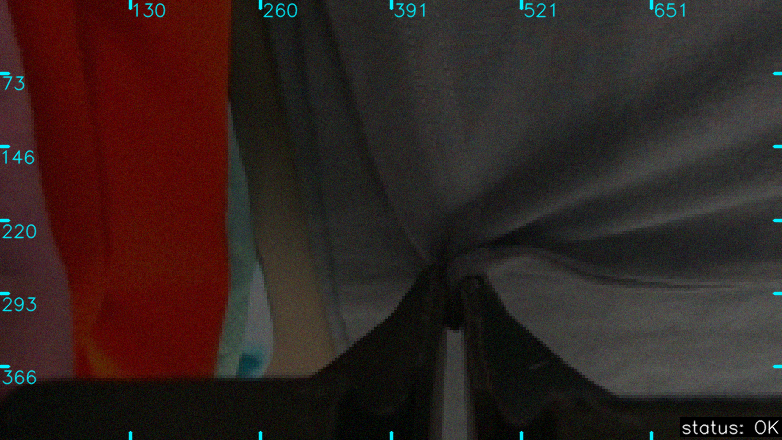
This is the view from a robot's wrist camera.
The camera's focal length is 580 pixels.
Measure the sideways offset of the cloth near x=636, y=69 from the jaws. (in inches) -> 1.4 inches right
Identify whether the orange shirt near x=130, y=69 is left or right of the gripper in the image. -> left
